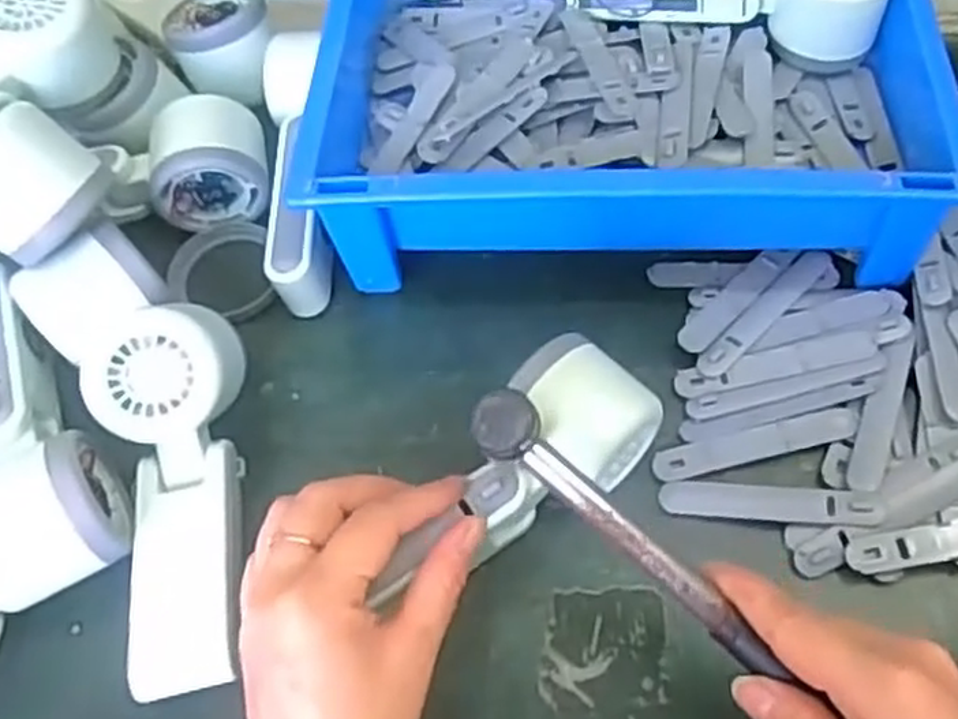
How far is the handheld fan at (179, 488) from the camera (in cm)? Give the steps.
Opposite edges: (154, 304), (214, 687)
Actual span ≈ 16.2 cm
Span in the image = √((214 − 154)² + (687 − 304)²) = 388 px
Focal length ≈ 910 px
Distance = focal length × actual span ÷ span in the image = 910 × 16.2 ÷ 388 = 38.0 cm
